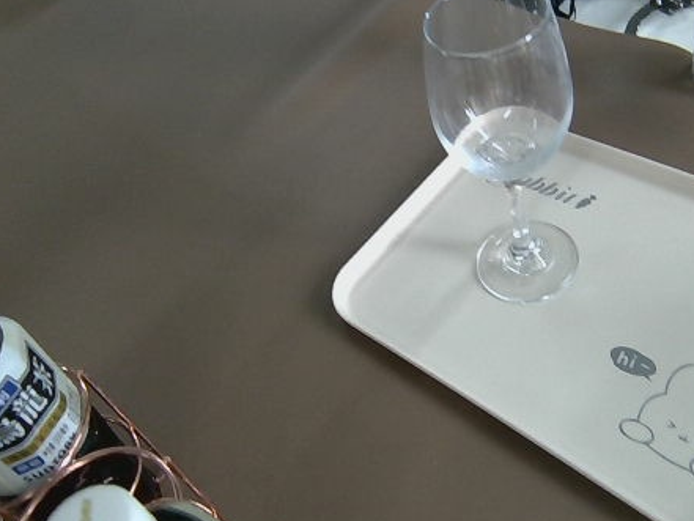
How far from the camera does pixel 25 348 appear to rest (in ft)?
1.16

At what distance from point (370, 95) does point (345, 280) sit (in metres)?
0.22

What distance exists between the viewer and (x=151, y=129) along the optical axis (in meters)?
0.73

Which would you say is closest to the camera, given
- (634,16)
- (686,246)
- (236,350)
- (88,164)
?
(686,246)

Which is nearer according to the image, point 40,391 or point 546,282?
point 40,391

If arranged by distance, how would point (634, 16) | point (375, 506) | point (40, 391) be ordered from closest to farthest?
point (40, 391)
point (375, 506)
point (634, 16)

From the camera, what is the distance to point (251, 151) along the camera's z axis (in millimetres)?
664

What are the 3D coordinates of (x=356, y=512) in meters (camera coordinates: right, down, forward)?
(0.006, 0.148, 0.427)

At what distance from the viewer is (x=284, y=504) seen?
445 millimetres

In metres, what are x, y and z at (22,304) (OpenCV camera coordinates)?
(-0.270, 0.037, 0.624)

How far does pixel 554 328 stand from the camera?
46.2 cm

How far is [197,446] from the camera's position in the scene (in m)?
0.49

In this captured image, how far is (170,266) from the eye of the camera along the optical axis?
601mm

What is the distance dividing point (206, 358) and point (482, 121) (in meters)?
0.28

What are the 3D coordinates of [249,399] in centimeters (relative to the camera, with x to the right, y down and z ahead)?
(-6.6, 9.4, 49.9)

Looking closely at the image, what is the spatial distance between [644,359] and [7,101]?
73.8 cm

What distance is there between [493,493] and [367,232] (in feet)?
0.74

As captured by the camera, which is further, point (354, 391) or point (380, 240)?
point (380, 240)

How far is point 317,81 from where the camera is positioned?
27.61 inches

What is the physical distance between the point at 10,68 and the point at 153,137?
29.4cm

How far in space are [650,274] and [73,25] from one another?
75.6 centimetres

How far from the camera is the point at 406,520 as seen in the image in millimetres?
416
